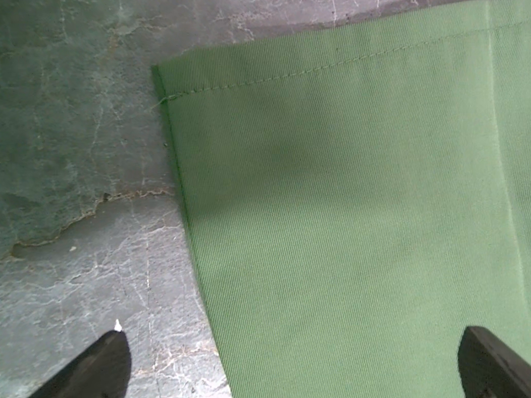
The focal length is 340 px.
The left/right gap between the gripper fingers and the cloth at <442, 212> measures 2.7 in right.
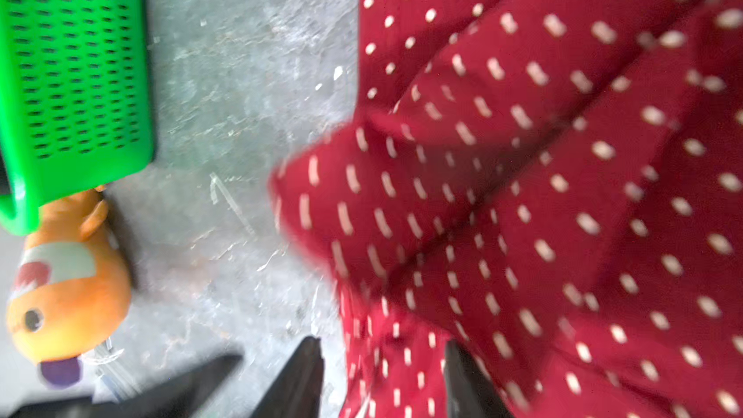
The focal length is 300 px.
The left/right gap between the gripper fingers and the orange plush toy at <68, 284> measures 13.1 in left.
